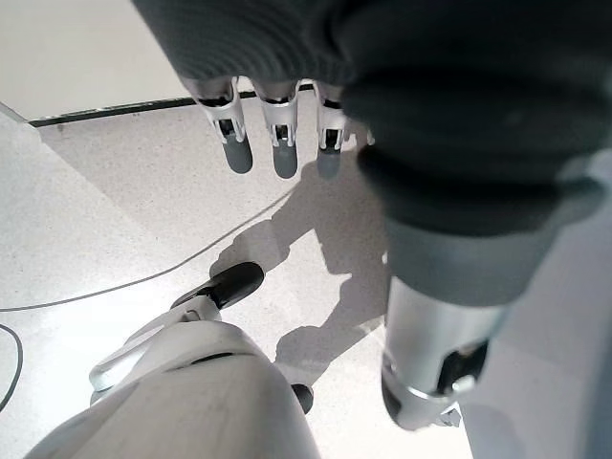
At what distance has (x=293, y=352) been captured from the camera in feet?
2.08

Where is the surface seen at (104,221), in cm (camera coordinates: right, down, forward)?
(-37.5, -6.1, 56.2)

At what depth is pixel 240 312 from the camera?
61.3 centimetres

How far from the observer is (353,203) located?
65.5 cm

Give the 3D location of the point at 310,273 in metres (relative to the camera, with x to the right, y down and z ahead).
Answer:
(0.020, 0.043, 0.640)

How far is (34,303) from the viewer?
0.54m

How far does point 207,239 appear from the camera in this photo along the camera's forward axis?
1.964 ft

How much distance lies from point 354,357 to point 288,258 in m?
0.27

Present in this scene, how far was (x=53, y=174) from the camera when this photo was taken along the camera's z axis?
0.54m

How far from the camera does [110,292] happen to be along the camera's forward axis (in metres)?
0.57

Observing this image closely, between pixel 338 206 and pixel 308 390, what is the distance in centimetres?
41.0

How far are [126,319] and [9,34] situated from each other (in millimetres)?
453

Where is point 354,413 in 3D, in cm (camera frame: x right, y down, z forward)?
(11.8, 35.9, 65.8)

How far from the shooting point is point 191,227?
59.3 centimetres

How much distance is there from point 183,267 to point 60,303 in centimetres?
22.5

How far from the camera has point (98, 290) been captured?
562mm

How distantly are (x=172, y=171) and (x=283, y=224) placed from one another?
24.3cm

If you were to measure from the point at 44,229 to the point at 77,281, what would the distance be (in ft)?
0.37
